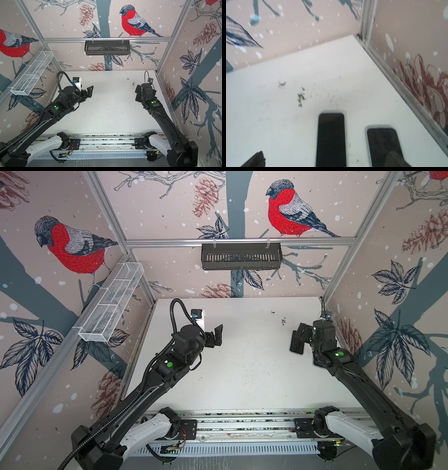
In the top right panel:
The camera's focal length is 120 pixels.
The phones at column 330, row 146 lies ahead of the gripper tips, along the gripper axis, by 5.9 in.
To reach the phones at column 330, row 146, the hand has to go right.
